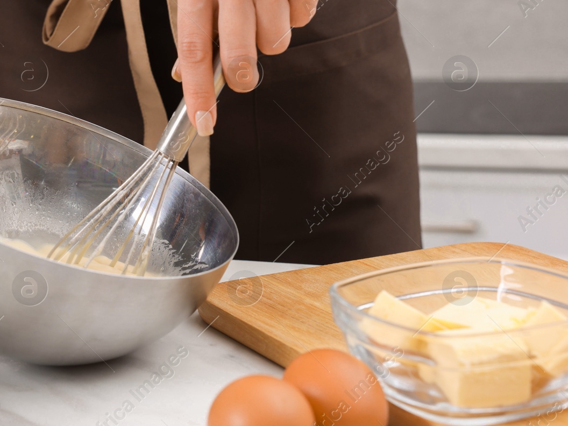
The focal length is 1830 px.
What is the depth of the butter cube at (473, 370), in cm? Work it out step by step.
Opposite edges: (435, 370), (531, 370)
Physical size ≈ 4.5 cm
Size in pixels = 531 - 435 = 96 px
Depth = focal length × physical size / size in pixels = 1830 × 4.5 / 96 = 85.8 cm
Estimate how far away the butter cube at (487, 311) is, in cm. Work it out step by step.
Opposite edges: (439, 308), (521, 324)
Physical size ≈ 4.1 cm
Size in pixels = √((521 - 439)² + (324 - 308)²) = 84 px
Depth = focal length × physical size / size in pixels = 1830 × 4.1 / 84 = 89.3 cm
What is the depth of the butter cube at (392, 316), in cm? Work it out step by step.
Opposite edges: (369, 309), (424, 341)
Physical size ≈ 3.1 cm
Size in pixels = √((424 - 369)² + (341 - 309)²) = 64 px
Depth = focal length × physical size / size in pixels = 1830 × 3.1 / 64 = 88.6 cm
